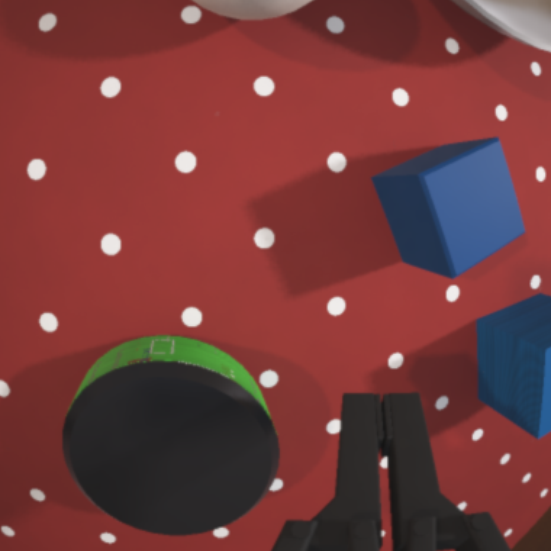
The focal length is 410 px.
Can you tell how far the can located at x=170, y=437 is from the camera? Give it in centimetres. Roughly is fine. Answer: Looks like 14 cm.
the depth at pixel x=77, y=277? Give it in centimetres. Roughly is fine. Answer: Estimated at 15 cm.
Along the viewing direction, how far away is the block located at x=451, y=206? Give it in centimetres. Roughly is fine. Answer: The camera is 13 cm from the block located at x=451, y=206.
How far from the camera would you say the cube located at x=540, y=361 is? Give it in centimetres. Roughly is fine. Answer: 15 cm.
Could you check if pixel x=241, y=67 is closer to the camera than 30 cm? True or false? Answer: True
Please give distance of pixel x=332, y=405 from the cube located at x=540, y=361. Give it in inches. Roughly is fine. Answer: That's roughly 4 in.
